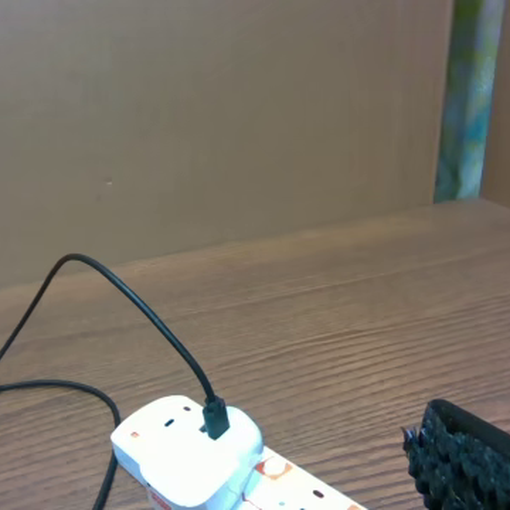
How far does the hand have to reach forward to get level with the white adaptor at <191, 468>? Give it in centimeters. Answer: 10.6 centimeters
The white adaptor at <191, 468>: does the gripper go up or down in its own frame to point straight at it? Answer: down
